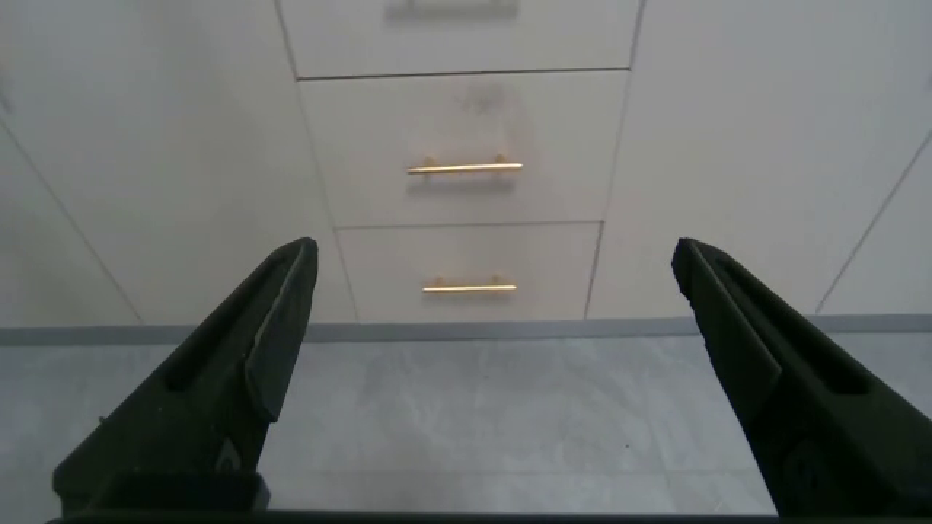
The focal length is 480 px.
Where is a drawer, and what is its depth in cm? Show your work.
Pixel: (535, 256)
Endpoints: (349, 275), (591, 271)
Apparent span = √((591 − 349)² + (275 − 271)²) = 242 px
Physical span ≈ 40.8 cm
Depth = focal length × physical span / apparent span = 480 × 40.8 / 242 = 80.9 cm
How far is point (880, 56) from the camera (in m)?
0.560
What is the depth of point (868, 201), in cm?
70.2
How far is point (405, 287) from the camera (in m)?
0.824
